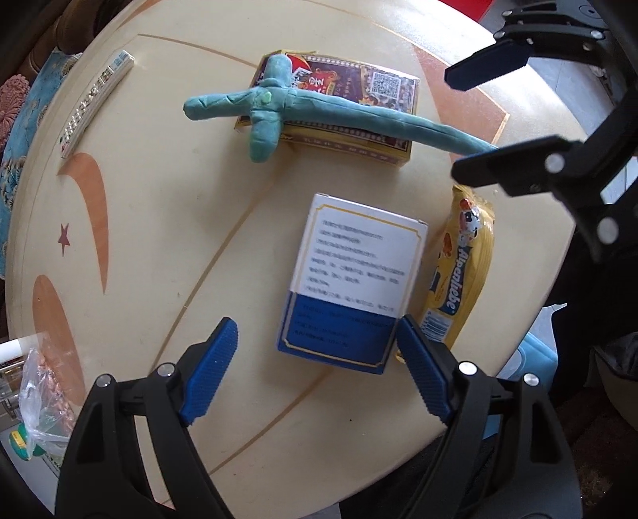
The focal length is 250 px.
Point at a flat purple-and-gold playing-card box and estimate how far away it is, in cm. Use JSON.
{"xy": [359, 92], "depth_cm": 11.4}
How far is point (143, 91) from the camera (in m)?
0.148
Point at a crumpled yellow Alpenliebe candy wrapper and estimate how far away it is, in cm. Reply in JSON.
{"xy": [459, 272], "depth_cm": 11.0}
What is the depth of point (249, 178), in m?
0.144
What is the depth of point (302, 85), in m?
0.115
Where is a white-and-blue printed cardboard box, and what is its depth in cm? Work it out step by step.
Location: (351, 280)
Opposite edges: (294, 271), (408, 300)
Span in pixels = √((408 − 294)² + (300 − 271)²) = 118 px
Physical span ≈ 6.0 cm
Depth = focal length × physical span / span in pixels = 250 × 6.0 / 118 = 12.7 cm
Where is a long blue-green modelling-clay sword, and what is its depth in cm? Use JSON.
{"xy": [319, 108], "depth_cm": 10.5}
